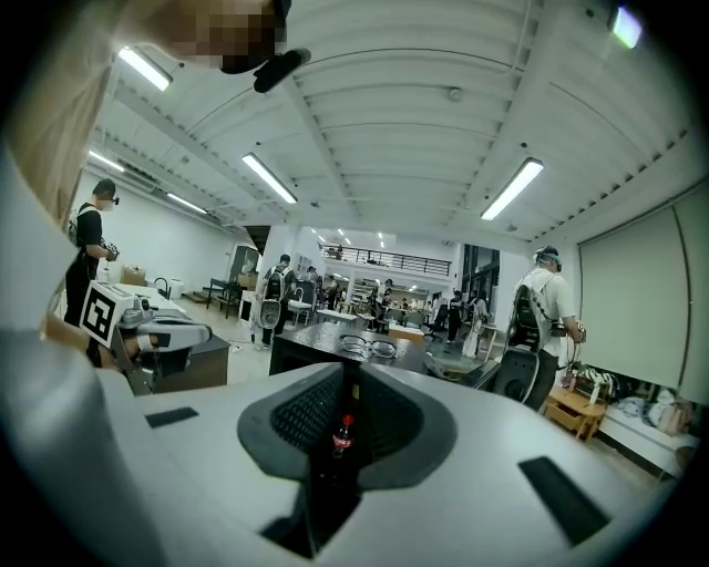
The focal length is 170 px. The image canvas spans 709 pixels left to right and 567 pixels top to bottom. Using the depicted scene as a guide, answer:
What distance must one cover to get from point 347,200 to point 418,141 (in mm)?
1479

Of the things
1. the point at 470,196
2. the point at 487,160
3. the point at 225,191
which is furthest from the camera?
the point at 225,191

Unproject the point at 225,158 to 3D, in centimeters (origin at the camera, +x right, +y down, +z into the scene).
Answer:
(-212.8, -198.9, 197.0)

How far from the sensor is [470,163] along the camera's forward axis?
1.490 metres

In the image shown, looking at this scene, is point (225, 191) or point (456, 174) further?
point (225, 191)

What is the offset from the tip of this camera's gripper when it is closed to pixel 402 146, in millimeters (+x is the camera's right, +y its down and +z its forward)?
(548, -1565, 1459)

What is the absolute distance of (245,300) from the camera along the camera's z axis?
11.181ft

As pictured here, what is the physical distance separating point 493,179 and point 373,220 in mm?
2289

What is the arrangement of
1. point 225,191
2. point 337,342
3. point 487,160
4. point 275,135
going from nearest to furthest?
point 337,342, point 487,160, point 275,135, point 225,191

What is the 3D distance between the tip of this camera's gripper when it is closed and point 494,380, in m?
0.615

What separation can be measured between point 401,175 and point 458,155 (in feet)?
2.601

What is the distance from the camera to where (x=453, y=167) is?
5.423ft

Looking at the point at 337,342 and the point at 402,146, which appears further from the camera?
the point at 402,146

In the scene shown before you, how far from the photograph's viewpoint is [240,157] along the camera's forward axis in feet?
6.487

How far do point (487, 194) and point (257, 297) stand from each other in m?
4.545

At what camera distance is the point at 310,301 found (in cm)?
370.1

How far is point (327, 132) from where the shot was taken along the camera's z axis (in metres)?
1.521

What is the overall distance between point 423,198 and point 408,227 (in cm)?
85.6

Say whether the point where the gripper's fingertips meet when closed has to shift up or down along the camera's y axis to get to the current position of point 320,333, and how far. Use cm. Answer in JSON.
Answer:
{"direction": "down", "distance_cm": 9.9}

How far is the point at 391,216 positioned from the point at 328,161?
1793mm

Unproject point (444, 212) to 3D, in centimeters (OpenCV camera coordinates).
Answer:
(159.2, -120.2, 264.2)

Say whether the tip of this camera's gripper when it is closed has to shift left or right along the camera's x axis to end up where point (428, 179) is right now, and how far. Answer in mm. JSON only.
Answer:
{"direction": "right", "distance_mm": 1018}

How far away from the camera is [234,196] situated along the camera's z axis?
126.76 inches

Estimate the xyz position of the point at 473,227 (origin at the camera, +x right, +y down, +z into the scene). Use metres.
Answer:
(2.333, -1.028, 2.811)

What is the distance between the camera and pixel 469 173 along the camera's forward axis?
1.646m

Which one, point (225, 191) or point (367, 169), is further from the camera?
point (225, 191)

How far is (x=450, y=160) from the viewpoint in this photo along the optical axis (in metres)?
1.553
